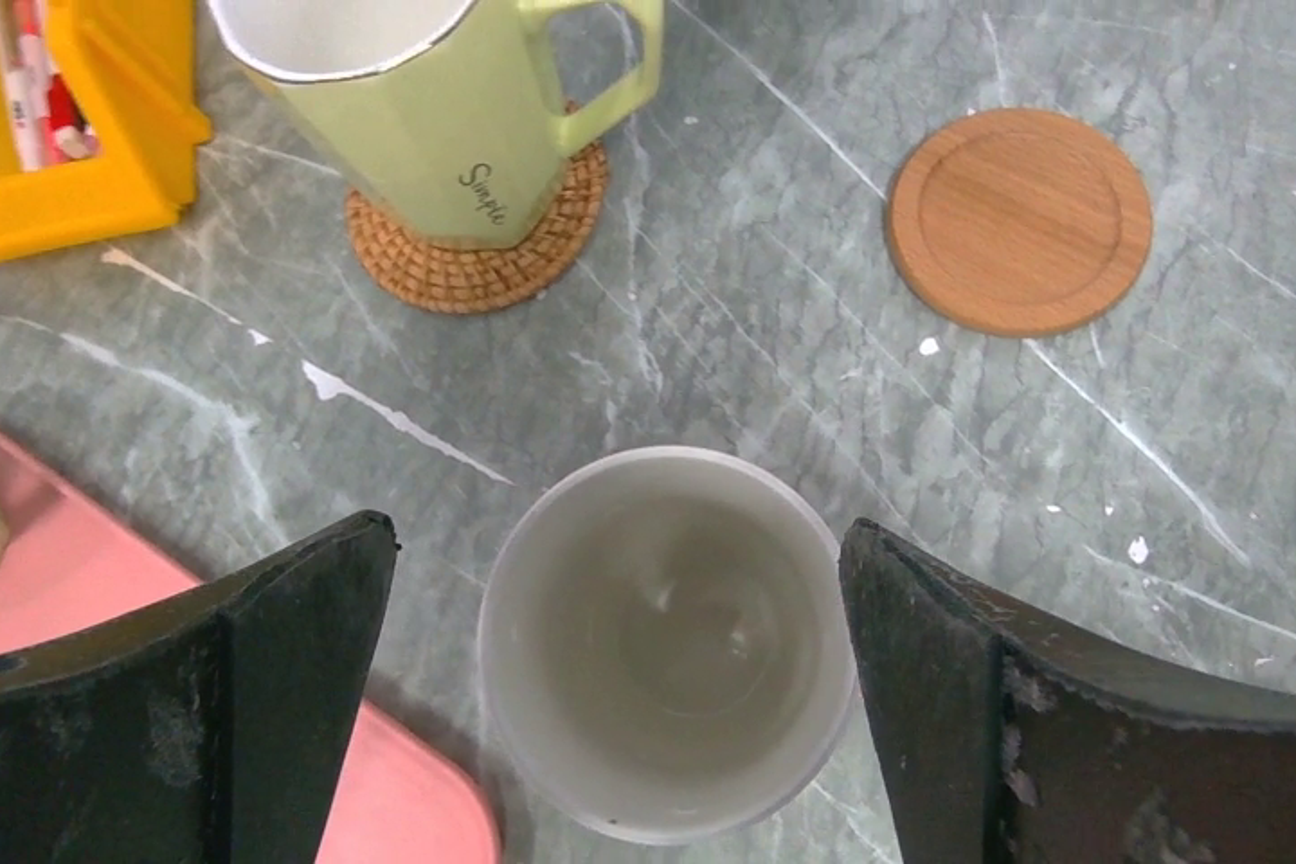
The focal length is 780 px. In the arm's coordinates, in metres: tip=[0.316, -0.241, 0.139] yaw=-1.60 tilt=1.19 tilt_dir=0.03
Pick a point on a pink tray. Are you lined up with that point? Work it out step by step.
Pink tray: at (81, 571)
Going straight down, the gripper lands at: (647, 563)
Error right in the picture ~ -0.225 m
Error up in the picture ~ 0.007 m
Picture right, in the arm's axes = (cos(yaw), sin(yaw)) = (cos(-1.60), sin(-1.60)) = (-0.029, -1.000)
Picture up, in the arm's axes = (-sin(yaw), cos(yaw)) = (1.000, -0.029)
Move = error right * picture right + error up * picture up = -0.225 * (-0.029, -1.000) + 0.007 * (1.000, -0.029) = (0.014, 0.225) m
New position = tip + move = (0.316, -0.241) + (0.014, 0.225) = (0.330, -0.016) m
Length of the move = sqrt(0.014**2 + 0.225**2) = 0.225 m
Lined up (within 0.02 m)? 0.225 >= 0.02, so no
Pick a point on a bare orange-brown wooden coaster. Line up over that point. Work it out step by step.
Bare orange-brown wooden coaster: at (1019, 225)
Going straight down, the gripper lands at: (647, 563)
Error right in the picture ~ 0.125 m
Error up in the picture ~ 0.129 m
Picture right, in the arm's axes = (cos(yaw), sin(yaw)) = (cos(-1.60), sin(-1.60)) = (-0.029, -1.000)
Picture up, in the arm's axes = (-sin(yaw), cos(yaw)) = (1.000, -0.029)
Move = error right * picture right + error up * picture up = 0.125 * (-0.029, -1.000) + 0.129 * (1.000, -0.029) = (0.125, -0.129) m
New position = tip + move = (0.316, -0.241) + (0.125, -0.129) = (0.441, -0.370) m
Length of the move = sqrt(0.125**2 + (-0.129)**2) = 0.180 m
Lined up before moving (within 0.02 m)? 0.180 >= 0.02, so no
